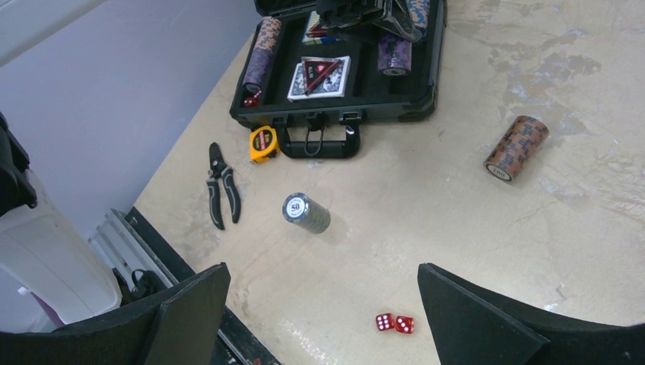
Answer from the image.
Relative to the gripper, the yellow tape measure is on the left.
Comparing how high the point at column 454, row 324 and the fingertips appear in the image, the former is lower.
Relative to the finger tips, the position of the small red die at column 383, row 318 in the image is lower.
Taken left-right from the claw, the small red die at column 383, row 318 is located 0.067 m right.
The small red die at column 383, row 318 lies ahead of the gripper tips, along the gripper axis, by 0.094 m.
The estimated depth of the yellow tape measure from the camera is 0.548 m.
